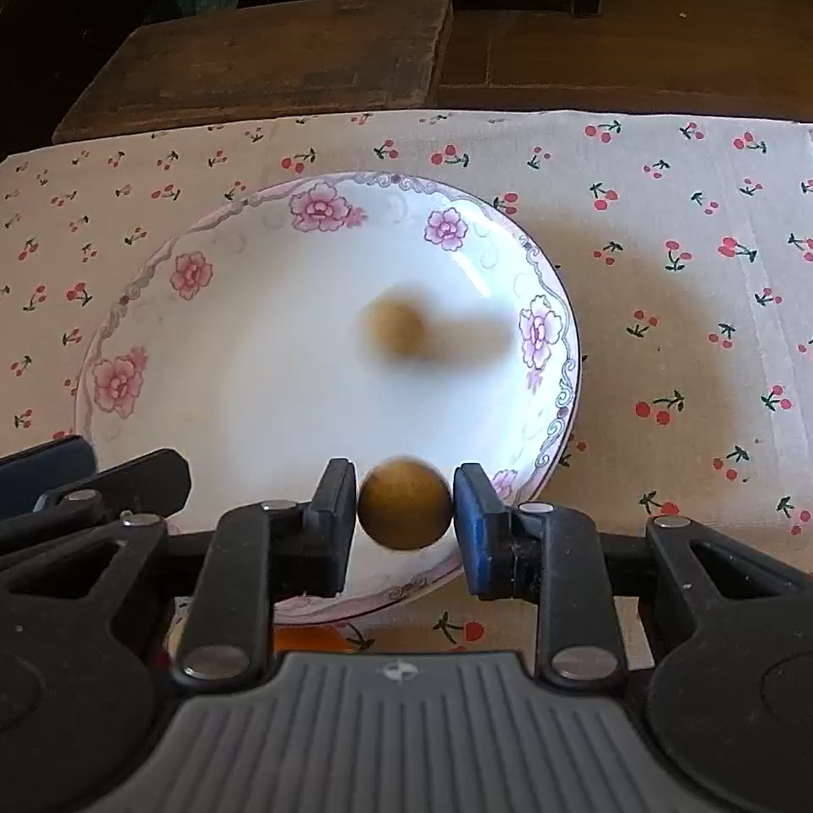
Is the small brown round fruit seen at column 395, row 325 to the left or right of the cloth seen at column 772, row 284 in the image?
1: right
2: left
2
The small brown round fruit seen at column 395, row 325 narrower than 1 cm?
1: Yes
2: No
2
